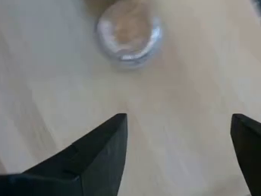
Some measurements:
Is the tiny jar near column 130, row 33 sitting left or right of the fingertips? left
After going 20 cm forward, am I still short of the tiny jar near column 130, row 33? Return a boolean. false
